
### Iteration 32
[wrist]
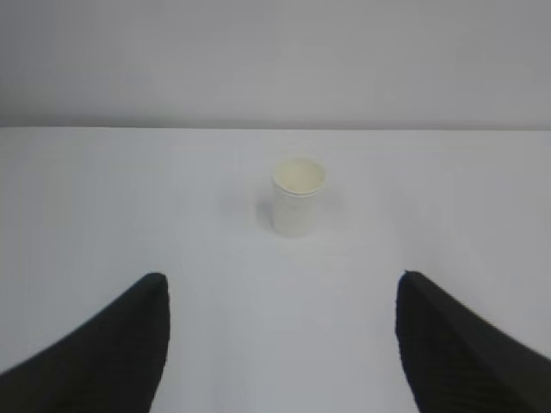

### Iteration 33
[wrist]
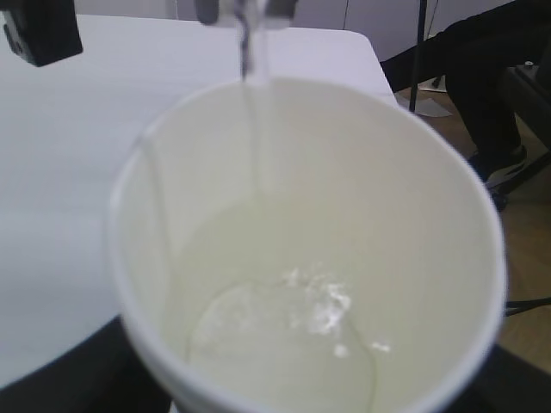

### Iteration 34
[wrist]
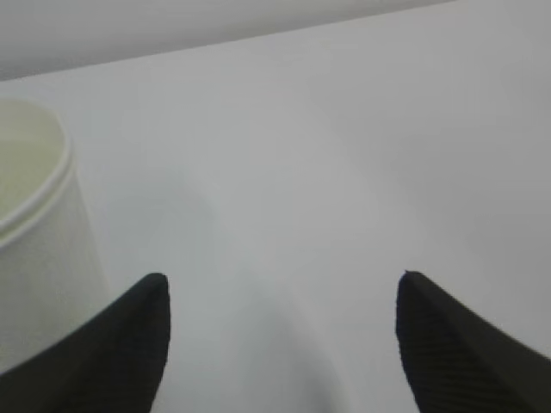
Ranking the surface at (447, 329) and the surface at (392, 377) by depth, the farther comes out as the surface at (392, 377).
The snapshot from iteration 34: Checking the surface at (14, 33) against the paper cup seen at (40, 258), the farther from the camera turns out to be the surface at (14, 33).
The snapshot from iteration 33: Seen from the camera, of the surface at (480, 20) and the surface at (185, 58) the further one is the surface at (480, 20).
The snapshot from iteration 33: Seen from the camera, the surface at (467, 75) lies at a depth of 125.0cm.
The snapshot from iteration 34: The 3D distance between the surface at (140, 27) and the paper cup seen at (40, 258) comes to 24.4cm.
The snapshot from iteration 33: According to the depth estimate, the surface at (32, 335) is 19.5cm from the camera.
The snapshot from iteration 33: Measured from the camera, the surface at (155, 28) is 50.1cm away.
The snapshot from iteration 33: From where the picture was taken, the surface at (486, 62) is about 120.3cm away.
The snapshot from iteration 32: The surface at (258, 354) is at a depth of 42.7cm.
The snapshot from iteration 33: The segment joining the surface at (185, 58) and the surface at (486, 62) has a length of 105.2cm.
